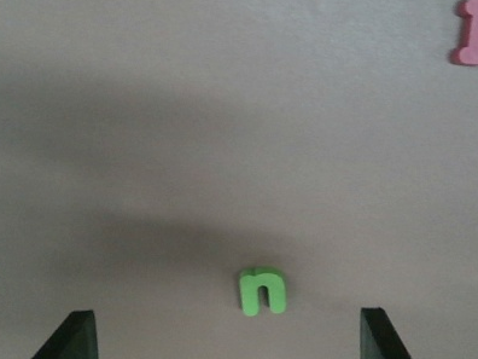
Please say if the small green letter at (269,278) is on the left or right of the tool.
right

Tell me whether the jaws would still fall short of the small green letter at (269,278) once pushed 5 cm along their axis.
yes

